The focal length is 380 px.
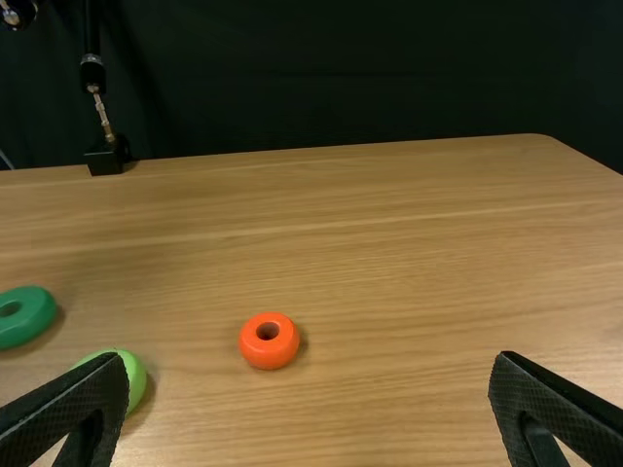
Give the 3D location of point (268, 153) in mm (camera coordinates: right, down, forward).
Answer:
(-58, -129, 595)

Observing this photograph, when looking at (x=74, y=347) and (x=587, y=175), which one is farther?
(x=587, y=175)

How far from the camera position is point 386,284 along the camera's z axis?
0.339 m

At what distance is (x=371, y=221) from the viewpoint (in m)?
0.427

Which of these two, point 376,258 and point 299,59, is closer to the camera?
point 376,258

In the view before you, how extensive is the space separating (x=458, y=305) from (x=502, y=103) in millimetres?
524

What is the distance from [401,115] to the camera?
675 millimetres

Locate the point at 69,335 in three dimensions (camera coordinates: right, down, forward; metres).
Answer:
(-0.189, 0.080, 0.300)

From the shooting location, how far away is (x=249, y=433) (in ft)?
0.753

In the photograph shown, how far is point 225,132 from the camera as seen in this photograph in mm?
669

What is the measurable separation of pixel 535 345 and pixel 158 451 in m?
0.268

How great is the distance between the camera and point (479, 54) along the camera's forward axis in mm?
632

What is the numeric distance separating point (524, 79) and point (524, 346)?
57.0 centimetres

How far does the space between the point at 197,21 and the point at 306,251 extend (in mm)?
428

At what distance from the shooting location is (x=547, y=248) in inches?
14.78

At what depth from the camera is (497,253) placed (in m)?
0.372

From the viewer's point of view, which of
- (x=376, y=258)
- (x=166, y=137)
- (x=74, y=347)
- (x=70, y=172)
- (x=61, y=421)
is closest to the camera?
(x=61, y=421)

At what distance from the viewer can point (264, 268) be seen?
36.4cm

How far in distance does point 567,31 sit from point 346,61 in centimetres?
37.2

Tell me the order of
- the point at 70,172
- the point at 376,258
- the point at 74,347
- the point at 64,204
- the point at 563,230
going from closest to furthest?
the point at 74,347 < the point at 376,258 < the point at 563,230 < the point at 64,204 < the point at 70,172

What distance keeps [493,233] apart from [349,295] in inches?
7.25

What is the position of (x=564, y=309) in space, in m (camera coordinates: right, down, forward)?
(0.212, 0.061, 0.307)

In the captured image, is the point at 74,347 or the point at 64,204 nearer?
the point at 74,347
